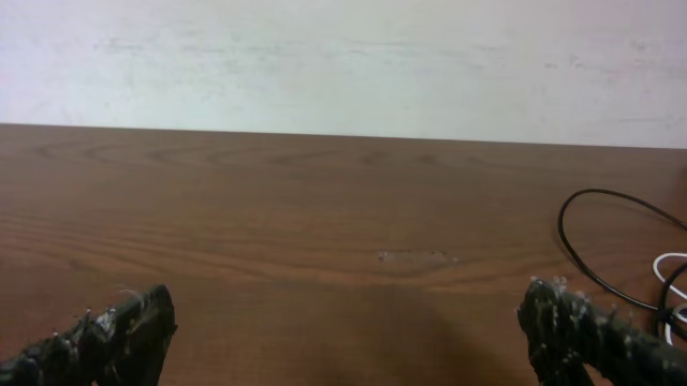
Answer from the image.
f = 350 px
What's the z-distance of the white wall @ (344, 54) from the camera? Measure in mm. Answer in JSON.
Answer:
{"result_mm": 542}
Looking at this photo, what's the depth of pixel (454, 118)? Measure in mm. Answer in JSON.
Answer:
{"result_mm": 590}
What distance separates pixel (200, 331) from the camera? Measure in mm. Answer in JSON.
Answer:
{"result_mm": 277}
What's the as-the-crow-flies distance from pixel (119, 292) to the white wall @ (344, 54)? Measure in mm. Answer in JSON.
Answer:
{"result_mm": 434}
Work out how far pixel (418, 321) is from the camera's viewpoint. Measure in mm. Answer in JSON.
Answer:
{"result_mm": 290}
Estimate depth: pixel (456, 235). Measure in mm. Answer in JSON.
Answer:
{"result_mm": 387}
